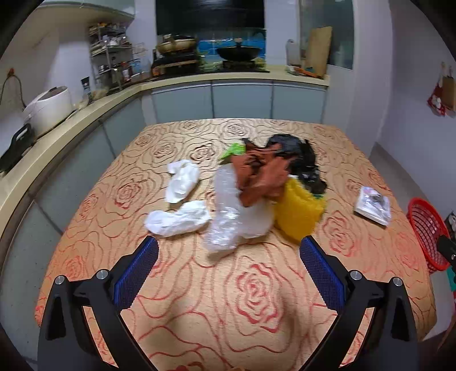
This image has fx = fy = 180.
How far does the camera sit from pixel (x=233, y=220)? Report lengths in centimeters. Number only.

18.0

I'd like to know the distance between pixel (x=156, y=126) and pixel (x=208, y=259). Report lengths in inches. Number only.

18.7

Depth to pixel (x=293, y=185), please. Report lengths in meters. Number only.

0.174

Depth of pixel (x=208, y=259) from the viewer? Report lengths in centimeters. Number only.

19.6

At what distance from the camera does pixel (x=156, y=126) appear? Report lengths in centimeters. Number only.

51.3

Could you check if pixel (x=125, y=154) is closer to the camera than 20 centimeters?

no

